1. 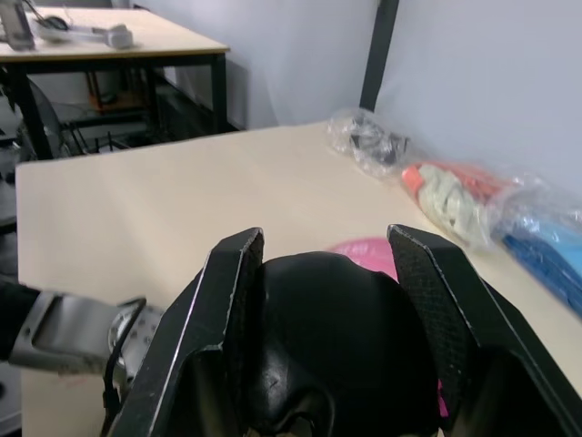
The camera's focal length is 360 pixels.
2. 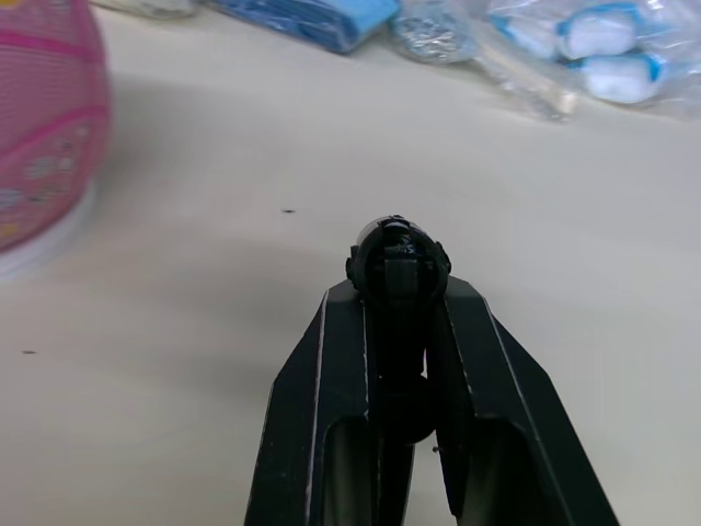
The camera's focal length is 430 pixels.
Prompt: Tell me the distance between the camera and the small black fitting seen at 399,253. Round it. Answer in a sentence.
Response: It's 3 inches away.

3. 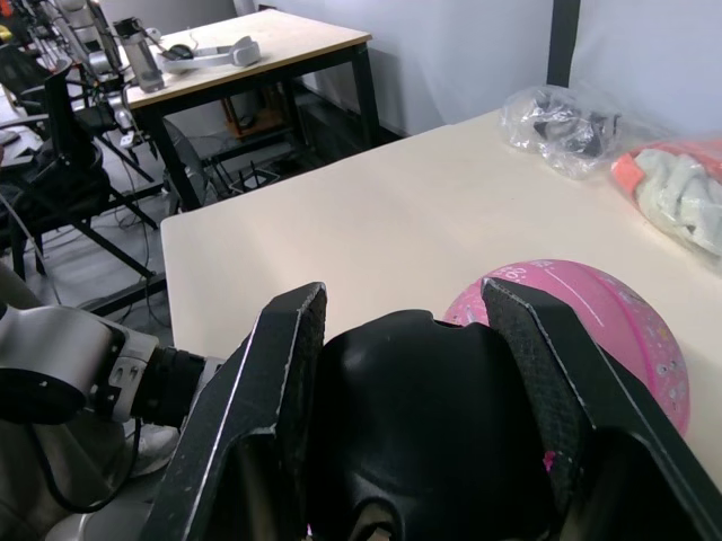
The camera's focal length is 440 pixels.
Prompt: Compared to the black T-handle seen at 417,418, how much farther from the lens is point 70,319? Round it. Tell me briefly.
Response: Something like 10 inches.

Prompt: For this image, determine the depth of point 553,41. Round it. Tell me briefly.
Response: Estimated at 40 inches.

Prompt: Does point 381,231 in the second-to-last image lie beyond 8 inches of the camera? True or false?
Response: False

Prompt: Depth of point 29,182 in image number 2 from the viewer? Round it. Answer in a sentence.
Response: The depth is 7 inches.

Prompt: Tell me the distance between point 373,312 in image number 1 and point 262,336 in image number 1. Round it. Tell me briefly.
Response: About 1 inch, straight-line.

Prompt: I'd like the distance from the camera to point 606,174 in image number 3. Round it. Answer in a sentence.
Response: It's roughly 26 inches from the lens.

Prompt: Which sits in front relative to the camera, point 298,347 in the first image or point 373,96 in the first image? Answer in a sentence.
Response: The closer one is point 298,347 in the first image.

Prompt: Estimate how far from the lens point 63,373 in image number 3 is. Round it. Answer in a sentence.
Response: It's roughly 12 inches from the lens.

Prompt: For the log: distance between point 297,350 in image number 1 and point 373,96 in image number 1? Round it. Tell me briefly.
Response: Estimated: 46 inches.

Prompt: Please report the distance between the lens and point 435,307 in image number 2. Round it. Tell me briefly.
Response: Roughly 3 inches from the viewpoint.

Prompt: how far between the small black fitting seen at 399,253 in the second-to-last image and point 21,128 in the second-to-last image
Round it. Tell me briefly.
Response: Around 6 inches.

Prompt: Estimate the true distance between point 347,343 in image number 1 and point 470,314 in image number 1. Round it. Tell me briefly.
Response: About 1 inch, straight-line.

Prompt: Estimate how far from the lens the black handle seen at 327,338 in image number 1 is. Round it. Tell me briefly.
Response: 3 inches or so.

